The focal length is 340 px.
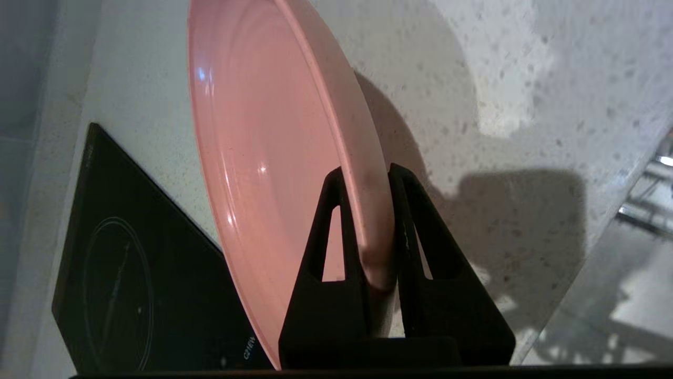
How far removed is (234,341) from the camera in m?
0.280

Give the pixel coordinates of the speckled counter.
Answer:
(499,106)

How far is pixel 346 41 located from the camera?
0.232m

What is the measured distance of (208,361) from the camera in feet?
0.974

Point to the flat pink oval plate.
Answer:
(273, 158)
